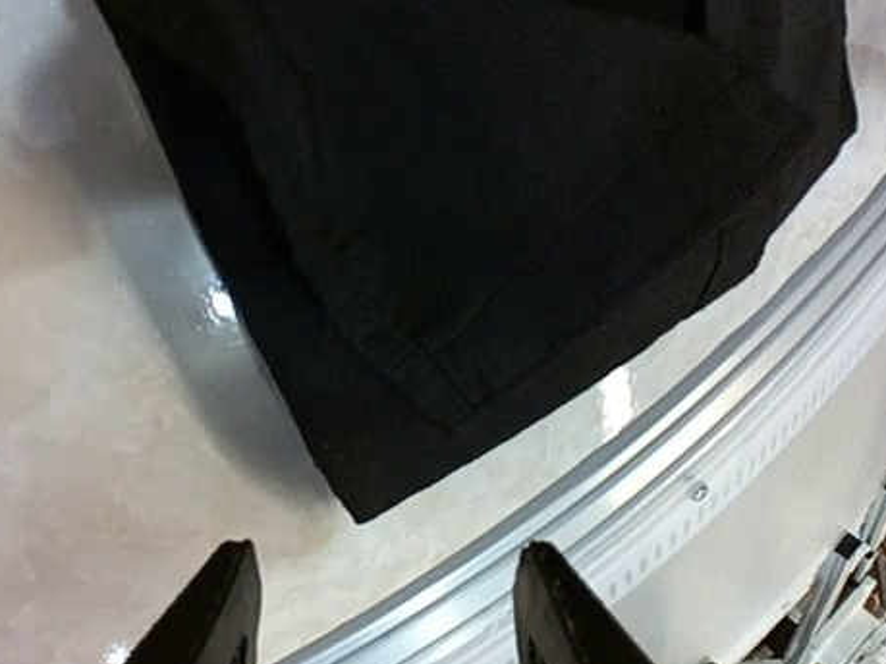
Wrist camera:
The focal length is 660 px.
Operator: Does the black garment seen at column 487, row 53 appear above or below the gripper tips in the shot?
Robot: Above.
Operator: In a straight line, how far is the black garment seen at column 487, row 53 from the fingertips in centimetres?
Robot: 9.5 cm.
